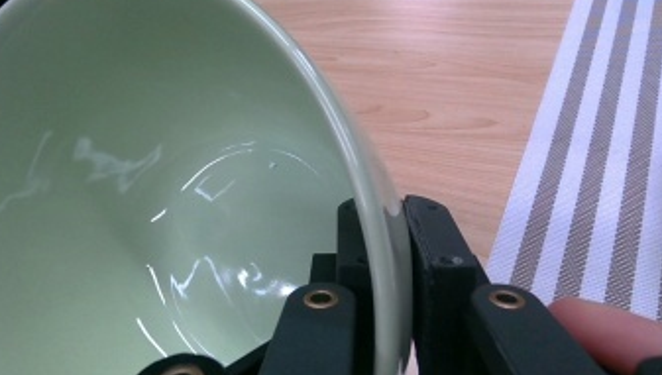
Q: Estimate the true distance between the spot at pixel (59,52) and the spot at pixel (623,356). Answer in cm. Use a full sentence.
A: The direct distance between the spot at pixel (59,52) and the spot at pixel (623,356) works out to 16.5 centimeters.
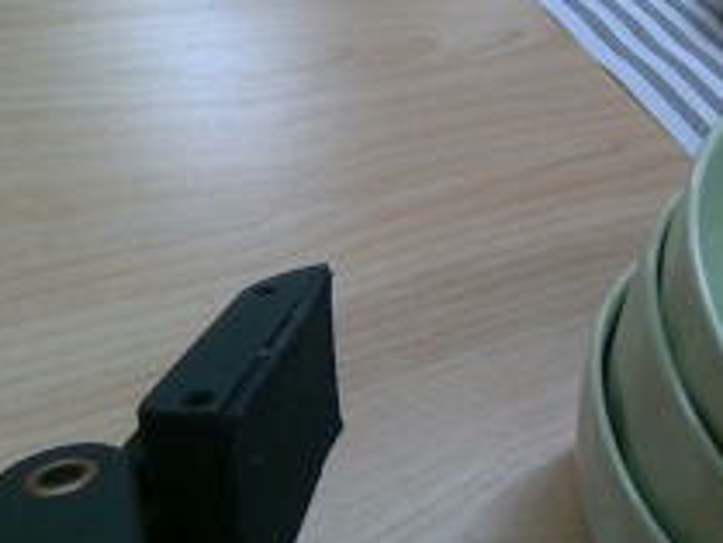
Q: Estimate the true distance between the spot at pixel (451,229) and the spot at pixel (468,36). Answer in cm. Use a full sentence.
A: The direct distance between the spot at pixel (451,229) and the spot at pixel (468,36) works out to 13.6 centimeters.
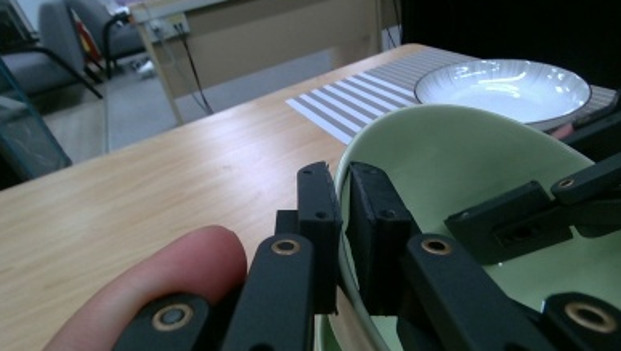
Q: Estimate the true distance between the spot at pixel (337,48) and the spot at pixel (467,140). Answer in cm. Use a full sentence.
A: The direct distance between the spot at pixel (337,48) and the spot at pixel (467,140) works out to 222.4 centimeters.
